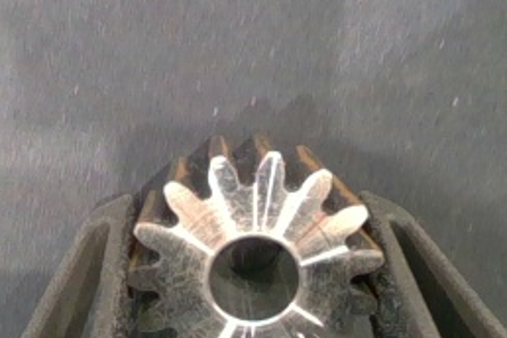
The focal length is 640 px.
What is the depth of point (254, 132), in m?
0.12
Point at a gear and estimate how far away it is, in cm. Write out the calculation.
Pixel: (228, 291)
Edge pixels: (136, 252), (357, 275)
Size in the image = sqrt((357 - 136)^2 + (275 - 252)^2) = 222 px
Actual size ≈ 3.6 cm
Depth = focal length * actual size / size in the image = 640 * 3.6 / 222 = 10.4 cm
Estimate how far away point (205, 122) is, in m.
0.12
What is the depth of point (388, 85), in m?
0.12
